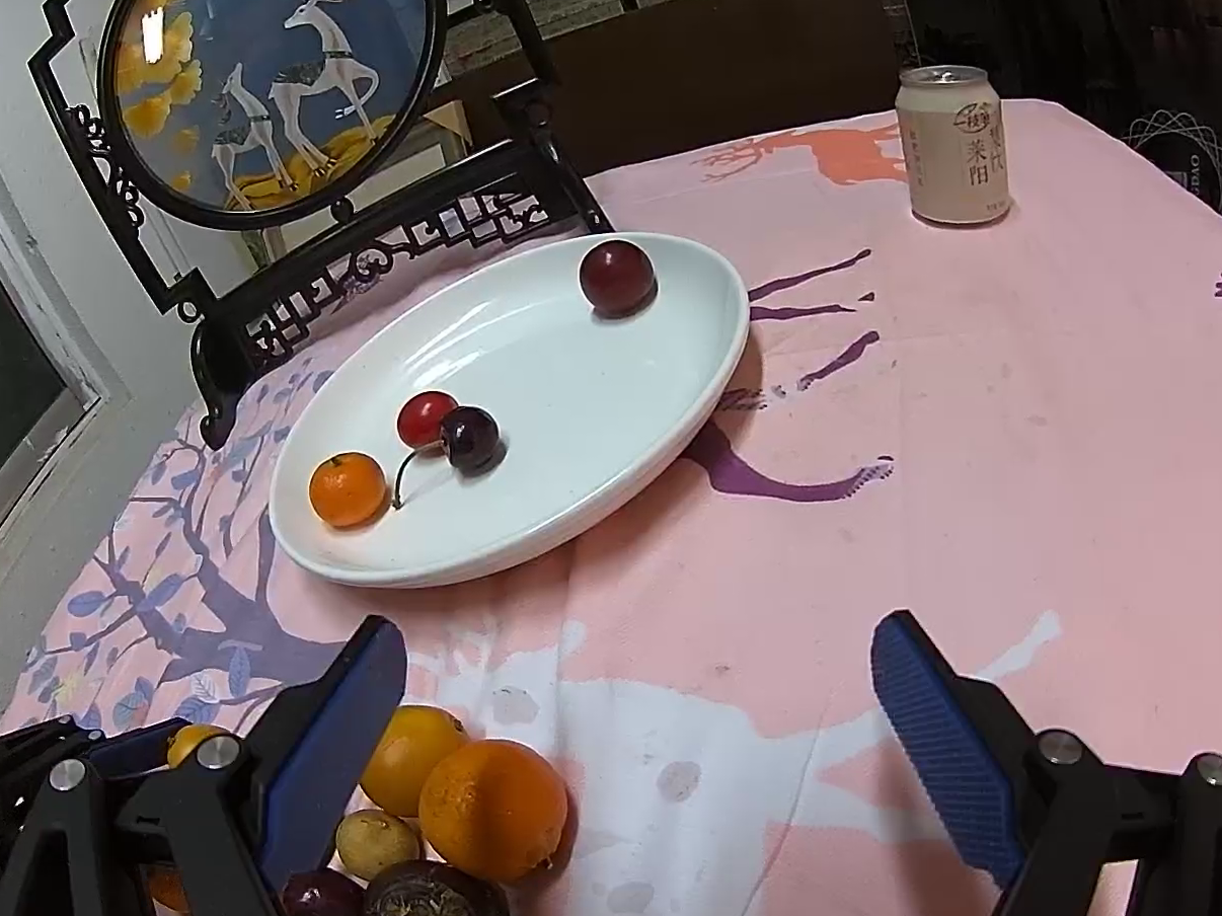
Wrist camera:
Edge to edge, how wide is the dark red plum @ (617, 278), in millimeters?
Probably around 40 mm.
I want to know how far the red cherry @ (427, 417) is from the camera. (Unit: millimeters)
That's 288 mm.
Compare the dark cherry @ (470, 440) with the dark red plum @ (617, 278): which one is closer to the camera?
I'd say the dark cherry.
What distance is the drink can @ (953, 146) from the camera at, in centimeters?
Depth: 28.8 cm.
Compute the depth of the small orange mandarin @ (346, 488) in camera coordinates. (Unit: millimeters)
Maybe 265 mm.
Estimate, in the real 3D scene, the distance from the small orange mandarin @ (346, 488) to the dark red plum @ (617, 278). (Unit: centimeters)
Estimated: 17.7 cm.
